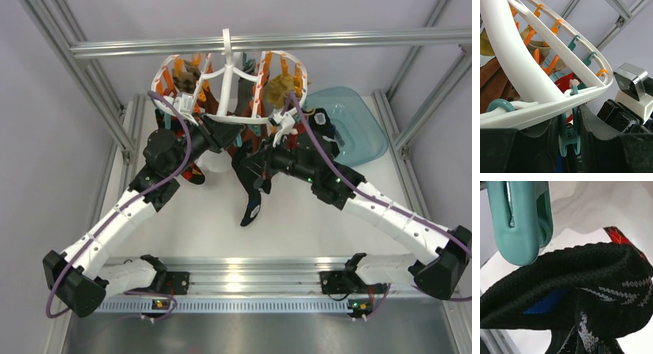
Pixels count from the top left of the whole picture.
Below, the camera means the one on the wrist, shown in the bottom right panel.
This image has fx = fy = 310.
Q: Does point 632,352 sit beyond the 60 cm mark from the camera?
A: Nope
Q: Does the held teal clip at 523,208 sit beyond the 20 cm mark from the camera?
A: Nope
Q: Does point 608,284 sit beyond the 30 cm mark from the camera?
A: Nope
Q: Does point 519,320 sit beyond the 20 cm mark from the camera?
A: Nope
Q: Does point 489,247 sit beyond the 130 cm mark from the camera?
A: Nope
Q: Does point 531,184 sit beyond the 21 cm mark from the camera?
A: Nope
